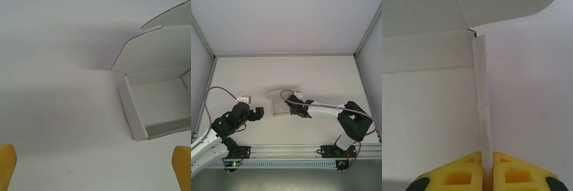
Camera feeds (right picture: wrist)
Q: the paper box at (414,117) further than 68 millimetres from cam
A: Yep
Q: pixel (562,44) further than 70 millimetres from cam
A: Yep
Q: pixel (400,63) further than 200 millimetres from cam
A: Nope
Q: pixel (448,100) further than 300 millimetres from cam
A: Nope
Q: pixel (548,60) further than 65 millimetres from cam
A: Yep
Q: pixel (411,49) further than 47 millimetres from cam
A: Yep
